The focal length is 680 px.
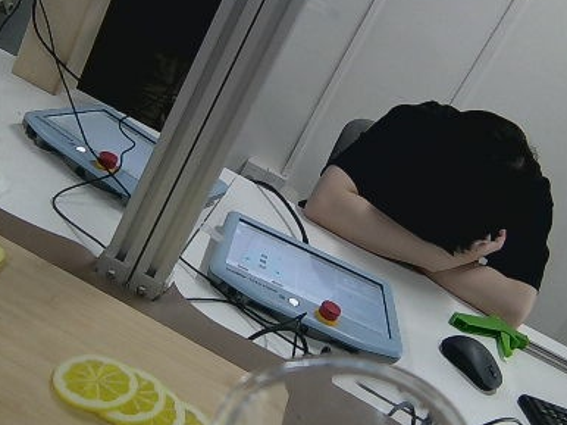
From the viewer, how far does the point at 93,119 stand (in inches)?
46.06

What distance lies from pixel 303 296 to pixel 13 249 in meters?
0.47

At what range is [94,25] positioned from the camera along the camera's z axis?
1260 millimetres

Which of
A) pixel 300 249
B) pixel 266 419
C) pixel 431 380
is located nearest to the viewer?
pixel 266 419

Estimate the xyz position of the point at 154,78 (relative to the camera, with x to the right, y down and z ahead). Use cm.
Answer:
(-29.9, -31.1, 156.0)

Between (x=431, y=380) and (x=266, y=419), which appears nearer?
(x=266, y=419)

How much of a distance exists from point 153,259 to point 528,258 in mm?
925

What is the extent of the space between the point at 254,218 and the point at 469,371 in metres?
0.43

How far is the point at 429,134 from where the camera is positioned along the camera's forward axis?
1.32 m

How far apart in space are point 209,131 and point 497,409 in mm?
677

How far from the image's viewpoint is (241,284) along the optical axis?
915 millimetres

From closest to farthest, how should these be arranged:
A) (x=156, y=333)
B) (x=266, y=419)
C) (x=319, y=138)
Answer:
(x=266, y=419)
(x=156, y=333)
(x=319, y=138)

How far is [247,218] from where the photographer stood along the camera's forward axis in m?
1.10

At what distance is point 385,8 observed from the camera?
2.34 meters

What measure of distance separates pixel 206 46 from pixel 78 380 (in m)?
0.28

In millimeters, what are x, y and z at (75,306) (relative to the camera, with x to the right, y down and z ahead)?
(-171, 77, 562)

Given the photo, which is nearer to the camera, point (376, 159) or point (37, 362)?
point (37, 362)

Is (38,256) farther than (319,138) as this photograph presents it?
No

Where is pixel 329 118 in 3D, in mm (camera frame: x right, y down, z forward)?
(171, -349, 2501)

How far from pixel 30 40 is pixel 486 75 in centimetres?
166.3

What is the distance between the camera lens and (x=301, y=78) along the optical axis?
2454mm

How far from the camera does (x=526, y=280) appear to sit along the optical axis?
4.352ft

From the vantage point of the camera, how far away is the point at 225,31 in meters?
0.55
